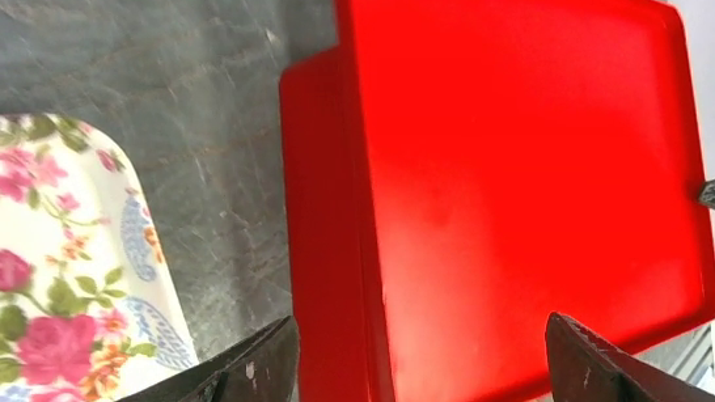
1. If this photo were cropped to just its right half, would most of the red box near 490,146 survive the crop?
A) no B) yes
B)
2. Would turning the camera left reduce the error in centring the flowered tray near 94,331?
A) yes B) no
A)
